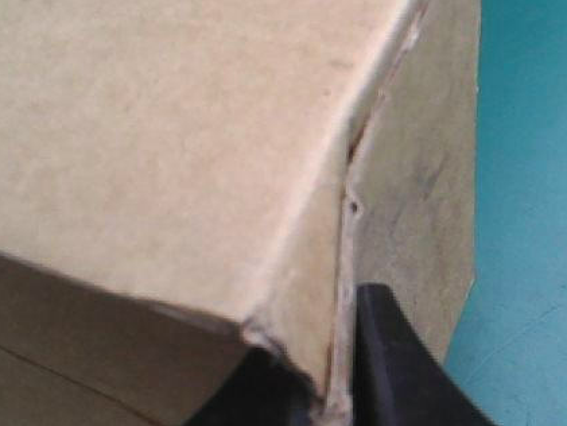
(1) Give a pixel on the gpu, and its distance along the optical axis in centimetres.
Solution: Not in view.
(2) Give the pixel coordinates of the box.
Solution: column 171, row 72
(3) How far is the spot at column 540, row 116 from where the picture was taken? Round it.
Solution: Around 29 cm.
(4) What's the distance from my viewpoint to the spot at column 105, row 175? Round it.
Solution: Around 10 cm.
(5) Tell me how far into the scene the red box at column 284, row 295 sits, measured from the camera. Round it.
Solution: Red box not visible.
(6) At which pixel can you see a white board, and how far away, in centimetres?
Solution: Not in frame.
